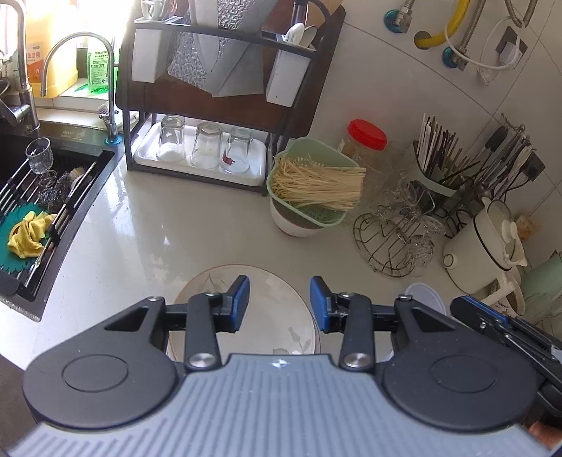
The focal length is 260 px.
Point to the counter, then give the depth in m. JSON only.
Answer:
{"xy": [148, 225], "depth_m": 0.401}

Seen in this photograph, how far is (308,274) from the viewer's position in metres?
0.445

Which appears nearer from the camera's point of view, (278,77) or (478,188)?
(278,77)

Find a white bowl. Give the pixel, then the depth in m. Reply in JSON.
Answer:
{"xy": [299, 225], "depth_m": 0.416}

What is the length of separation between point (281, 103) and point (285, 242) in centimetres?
24.0

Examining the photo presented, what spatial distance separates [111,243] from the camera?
1.168 ft

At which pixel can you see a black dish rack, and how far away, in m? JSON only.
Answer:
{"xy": [225, 105], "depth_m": 0.454}

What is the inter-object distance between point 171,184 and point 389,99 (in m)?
0.499

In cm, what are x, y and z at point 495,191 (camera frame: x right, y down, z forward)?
(60.3, -8.2, 55.7)

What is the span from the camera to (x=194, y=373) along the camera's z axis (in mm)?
54

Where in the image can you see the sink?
(46,197)

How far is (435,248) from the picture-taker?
2.026ft

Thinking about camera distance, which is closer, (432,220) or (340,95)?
(432,220)

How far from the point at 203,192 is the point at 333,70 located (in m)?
0.363

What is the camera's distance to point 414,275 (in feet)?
1.721

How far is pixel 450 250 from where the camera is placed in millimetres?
573

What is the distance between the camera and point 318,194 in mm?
408

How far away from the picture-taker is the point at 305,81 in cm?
35.9

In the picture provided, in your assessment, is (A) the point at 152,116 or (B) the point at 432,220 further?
(A) the point at 152,116

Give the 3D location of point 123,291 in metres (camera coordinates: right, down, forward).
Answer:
(-0.227, 0.101, 0.319)

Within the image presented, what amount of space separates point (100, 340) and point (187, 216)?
39.9 centimetres
